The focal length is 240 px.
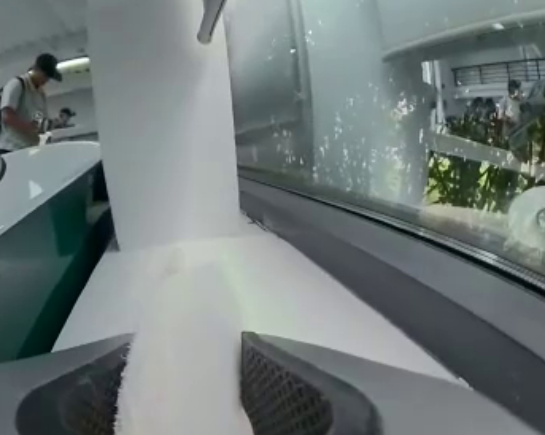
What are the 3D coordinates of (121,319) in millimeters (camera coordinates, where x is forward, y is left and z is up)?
(182, 134, -99)

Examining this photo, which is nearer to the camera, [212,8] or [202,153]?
[212,8]

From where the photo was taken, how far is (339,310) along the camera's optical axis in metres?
0.221

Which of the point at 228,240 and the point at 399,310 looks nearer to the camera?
the point at 399,310

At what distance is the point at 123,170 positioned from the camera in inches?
11.72

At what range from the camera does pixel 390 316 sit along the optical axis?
202 millimetres

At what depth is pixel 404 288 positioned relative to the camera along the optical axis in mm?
192

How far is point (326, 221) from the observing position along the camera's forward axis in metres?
0.317

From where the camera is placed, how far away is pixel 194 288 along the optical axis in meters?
0.243

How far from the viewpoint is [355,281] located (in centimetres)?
24.1

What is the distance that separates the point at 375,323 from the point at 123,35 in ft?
1.519

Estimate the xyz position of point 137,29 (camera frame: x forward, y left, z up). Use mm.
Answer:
(256, 177, 281)

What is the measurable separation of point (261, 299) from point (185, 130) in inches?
10.07

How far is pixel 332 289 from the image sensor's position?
0.828 ft

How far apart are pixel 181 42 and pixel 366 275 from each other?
15.11 inches

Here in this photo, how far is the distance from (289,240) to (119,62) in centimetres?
36.1

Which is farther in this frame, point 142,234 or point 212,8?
point 142,234

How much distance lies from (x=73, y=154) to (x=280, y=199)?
83.2 centimetres

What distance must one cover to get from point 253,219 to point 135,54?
0.355 m

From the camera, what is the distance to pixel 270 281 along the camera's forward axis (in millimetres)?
266

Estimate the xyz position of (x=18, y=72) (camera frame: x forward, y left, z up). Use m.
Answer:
(2.004, 3.783, 2.389)
